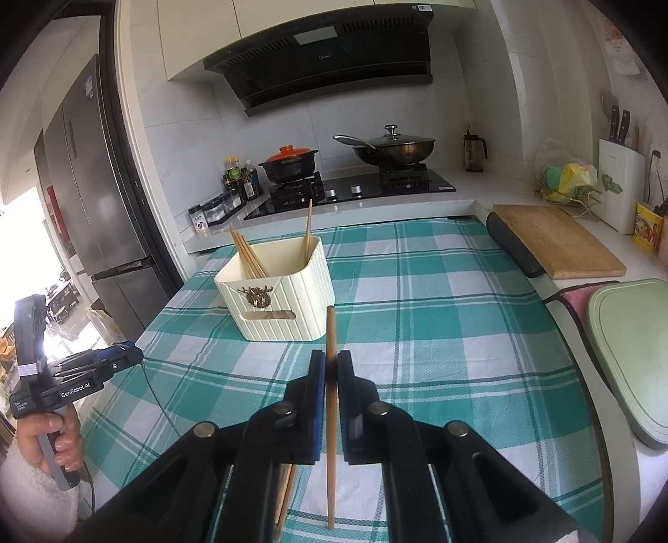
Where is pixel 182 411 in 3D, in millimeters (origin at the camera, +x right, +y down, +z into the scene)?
(-230, 191, 321)

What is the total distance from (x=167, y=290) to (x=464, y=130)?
1565 millimetres

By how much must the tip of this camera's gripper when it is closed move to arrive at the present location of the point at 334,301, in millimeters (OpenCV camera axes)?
(9, -13, 339)

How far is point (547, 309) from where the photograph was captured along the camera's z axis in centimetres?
31.8

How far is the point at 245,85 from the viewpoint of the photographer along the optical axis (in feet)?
2.723

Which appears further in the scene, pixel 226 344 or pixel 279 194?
pixel 279 194

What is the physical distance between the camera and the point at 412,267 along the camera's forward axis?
1.681 feet

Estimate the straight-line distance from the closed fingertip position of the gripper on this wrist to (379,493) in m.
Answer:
0.188

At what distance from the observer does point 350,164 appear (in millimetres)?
1168

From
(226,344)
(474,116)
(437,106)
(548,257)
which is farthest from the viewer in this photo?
(437,106)

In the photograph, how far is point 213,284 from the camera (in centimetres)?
65.1

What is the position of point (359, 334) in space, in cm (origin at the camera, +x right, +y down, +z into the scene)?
(4.7, 7.1, 39.2)

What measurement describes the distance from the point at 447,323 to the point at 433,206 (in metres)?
0.432

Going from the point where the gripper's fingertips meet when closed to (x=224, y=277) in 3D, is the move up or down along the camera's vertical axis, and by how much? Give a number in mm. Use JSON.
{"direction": "up", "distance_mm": 56}

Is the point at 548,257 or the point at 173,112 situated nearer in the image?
the point at 548,257

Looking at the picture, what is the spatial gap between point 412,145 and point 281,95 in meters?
0.675

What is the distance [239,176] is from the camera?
3.739ft

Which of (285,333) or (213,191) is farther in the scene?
(213,191)

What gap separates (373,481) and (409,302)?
0.296 metres

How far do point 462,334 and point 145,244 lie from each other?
110.5 cm

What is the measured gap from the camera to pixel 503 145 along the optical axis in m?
0.678

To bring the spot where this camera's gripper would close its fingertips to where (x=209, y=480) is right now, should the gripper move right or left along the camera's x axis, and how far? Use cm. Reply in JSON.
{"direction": "left", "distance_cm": 3.0}

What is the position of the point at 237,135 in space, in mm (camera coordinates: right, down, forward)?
(-488, -819, 1131)

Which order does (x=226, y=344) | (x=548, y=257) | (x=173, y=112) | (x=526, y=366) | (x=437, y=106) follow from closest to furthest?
(x=526, y=366) < (x=548, y=257) < (x=226, y=344) < (x=173, y=112) < (x=437, y=106)

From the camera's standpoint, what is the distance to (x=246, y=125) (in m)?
1.097

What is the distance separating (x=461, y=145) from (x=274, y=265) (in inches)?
43.75

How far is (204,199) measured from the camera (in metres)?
1.006
